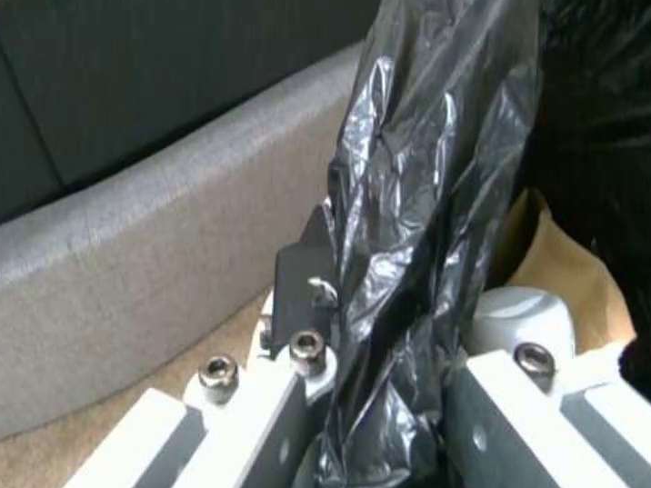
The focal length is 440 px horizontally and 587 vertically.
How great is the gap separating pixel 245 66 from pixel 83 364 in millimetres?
277

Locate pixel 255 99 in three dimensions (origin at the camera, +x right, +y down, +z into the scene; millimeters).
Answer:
(-69, -105, 422)

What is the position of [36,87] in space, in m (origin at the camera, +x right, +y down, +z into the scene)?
(-0.207, -0.084, 0.295)

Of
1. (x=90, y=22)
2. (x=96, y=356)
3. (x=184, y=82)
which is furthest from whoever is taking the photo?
(x=96, y=356)

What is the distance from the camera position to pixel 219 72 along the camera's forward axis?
1.253 feet

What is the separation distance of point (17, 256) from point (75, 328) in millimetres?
82

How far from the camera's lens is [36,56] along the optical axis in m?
0.28

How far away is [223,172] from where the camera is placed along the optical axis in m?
0.40

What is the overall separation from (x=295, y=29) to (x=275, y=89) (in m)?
0.05

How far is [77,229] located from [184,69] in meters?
0.13

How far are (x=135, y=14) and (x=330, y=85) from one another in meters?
0.20

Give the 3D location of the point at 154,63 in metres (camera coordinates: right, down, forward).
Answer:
(-0.138, -0.109, 0.341)

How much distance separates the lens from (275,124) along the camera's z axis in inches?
16.64

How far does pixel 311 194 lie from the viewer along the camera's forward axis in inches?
19.72

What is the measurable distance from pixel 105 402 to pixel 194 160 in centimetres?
25.7

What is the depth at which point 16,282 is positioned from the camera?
1.080 feet

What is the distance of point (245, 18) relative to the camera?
1.216 ft

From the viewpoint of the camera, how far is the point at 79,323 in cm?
39.1

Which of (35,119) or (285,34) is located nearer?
(35,119)

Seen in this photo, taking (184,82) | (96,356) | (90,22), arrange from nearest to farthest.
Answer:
(90,22) → (184,82) → (96,356)

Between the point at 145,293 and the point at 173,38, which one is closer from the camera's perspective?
the point at 173,38

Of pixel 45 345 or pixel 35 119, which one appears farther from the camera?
pixel 45 345

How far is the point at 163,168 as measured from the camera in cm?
38.0
